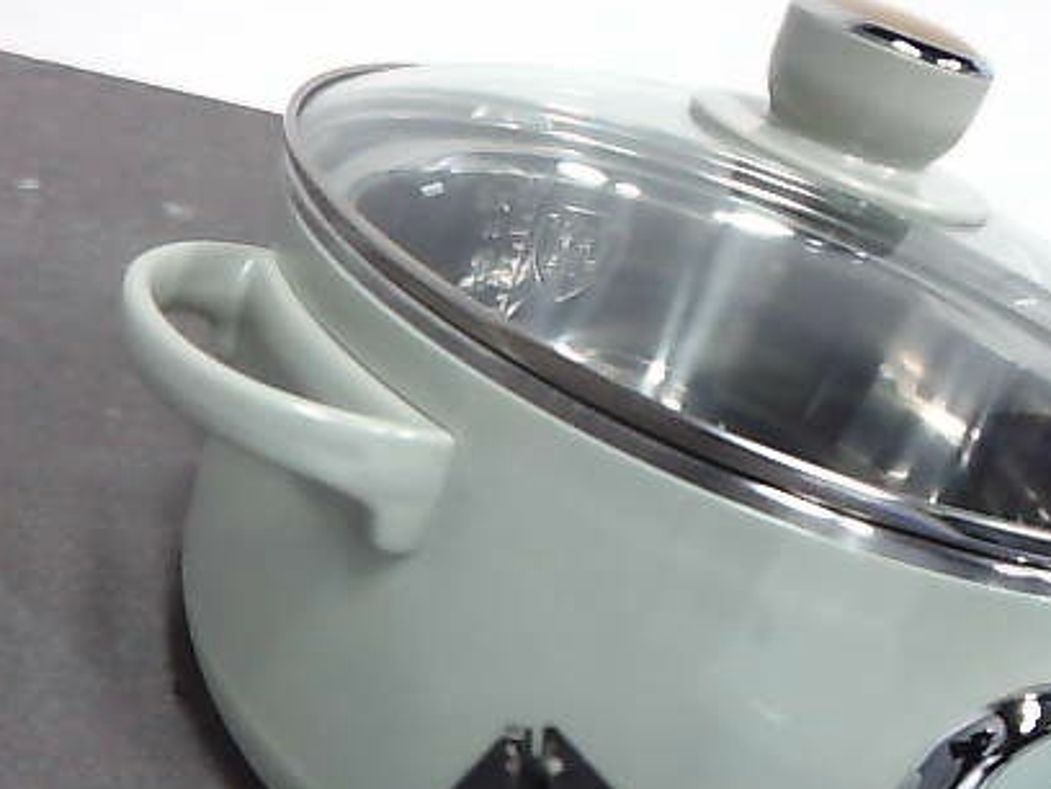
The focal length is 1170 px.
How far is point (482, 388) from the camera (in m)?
0.190
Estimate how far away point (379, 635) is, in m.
0.216
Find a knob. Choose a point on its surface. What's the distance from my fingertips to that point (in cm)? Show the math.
Where the fingertips would meet: pixel (531, 766), depth ≈ 13.3 cm
Knob: pixel (869, 78), depth ≈ 23.3 cm
Ahead = object depth − fingertip depth = 23.3 − 13.3 = 10.0 cm
Right of the fingertips ≈ 6.7 cm
Down from the fingertips ≈ -11.6 cm
Straight-line distance = √(ahead² + right² + down²) = √(10.0² + 6.7² + (-11.6)²) = 16.7 cm
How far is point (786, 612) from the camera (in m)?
0.187
